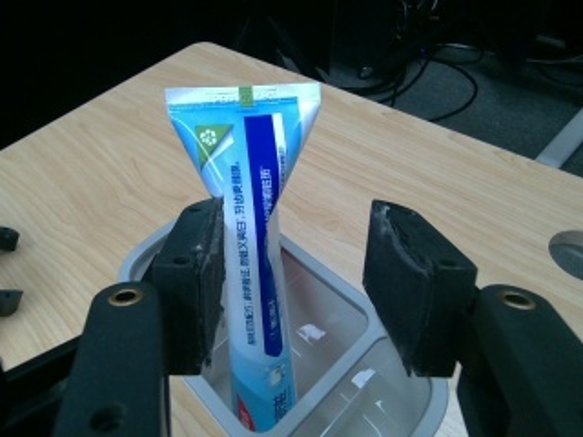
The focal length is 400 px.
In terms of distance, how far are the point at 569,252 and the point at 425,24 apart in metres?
1.539

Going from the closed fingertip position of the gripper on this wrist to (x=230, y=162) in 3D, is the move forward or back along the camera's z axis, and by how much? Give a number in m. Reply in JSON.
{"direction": "forward", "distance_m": 0.031}

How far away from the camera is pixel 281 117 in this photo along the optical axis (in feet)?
0.488

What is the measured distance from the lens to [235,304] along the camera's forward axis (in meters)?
0.162

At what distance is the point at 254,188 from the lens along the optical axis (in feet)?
0.477

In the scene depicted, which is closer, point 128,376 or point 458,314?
point 128,376

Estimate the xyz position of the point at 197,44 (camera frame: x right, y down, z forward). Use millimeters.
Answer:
(-139, -257, 575)

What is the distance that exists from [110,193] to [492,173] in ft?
1.194

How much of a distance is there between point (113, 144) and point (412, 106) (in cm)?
130.7

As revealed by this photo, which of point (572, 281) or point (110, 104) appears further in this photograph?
point (110, 104)

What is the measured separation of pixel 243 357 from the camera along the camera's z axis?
171mm

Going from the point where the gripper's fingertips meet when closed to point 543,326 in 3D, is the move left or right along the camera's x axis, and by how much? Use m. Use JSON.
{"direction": "right", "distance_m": 0.039}

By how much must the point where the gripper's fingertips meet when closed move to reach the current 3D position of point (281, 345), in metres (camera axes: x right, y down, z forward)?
(-0.005, 0.049, 0.061)

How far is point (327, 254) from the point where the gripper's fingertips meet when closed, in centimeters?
21.6

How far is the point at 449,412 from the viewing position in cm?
24.5

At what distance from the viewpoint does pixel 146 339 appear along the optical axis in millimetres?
59

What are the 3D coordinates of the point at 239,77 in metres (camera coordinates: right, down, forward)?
(-0.068, -0.182, 0.507)

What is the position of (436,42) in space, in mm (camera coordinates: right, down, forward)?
(603, -737, 1698)

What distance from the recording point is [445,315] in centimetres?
7.8

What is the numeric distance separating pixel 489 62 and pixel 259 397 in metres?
1.856

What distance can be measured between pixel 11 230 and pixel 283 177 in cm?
30.8

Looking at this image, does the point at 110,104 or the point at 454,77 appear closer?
the point at 110,104

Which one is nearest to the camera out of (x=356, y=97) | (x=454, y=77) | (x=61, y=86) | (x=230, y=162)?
(x=230, y=162)

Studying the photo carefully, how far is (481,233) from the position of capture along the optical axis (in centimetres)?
33.0

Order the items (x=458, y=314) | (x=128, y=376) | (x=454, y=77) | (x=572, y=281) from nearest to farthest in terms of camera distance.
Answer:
(x=128, y=376)
(x=458, y=314)
(x=572, y=281)
(x=454, y=77)

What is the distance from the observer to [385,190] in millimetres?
368

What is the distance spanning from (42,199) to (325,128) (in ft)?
0.992
